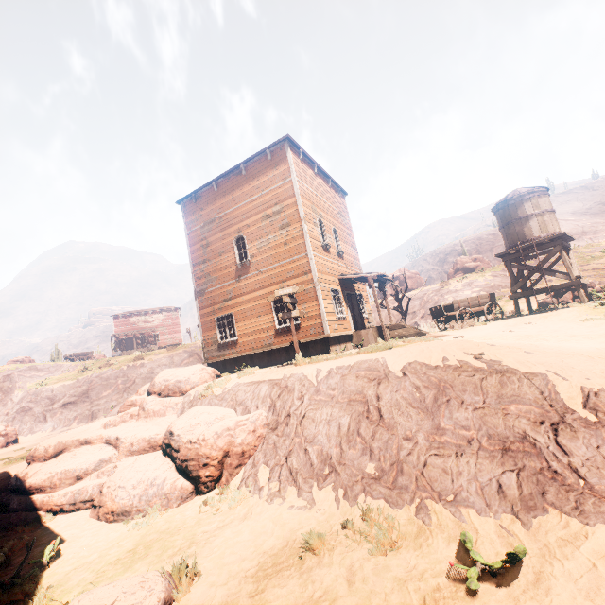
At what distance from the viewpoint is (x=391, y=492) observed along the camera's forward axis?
199 inches

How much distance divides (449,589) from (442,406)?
2834 mm

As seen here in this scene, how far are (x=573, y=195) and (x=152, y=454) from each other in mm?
94598

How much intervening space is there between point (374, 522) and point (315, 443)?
7.52 feet

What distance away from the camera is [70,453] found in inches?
368

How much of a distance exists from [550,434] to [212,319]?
15734 millimetres

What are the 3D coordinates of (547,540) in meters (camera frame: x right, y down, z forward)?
(2.95, 2.86, 3.64)

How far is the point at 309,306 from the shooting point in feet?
47.4

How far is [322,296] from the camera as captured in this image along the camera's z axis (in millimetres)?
14445

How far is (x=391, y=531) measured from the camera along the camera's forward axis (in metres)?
4.42

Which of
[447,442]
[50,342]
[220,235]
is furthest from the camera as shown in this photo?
[50,342]

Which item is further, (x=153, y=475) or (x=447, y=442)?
(x=153, y=475)

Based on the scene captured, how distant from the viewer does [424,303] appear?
110ft

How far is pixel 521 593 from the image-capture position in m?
3.16

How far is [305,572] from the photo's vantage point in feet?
13.4

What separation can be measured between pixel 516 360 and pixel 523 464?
90.9 inches

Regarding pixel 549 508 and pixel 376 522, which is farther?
pixel 376 522

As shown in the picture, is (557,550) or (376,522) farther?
(376,522)

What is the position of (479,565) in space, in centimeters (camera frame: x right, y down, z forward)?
(200, 298, 342)

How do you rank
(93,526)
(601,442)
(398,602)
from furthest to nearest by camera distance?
(93,526) > (601,442) > (398,602)

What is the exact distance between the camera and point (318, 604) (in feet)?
11.5

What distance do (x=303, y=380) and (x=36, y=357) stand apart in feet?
318

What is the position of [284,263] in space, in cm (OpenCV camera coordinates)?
(-93, -198, 1523)
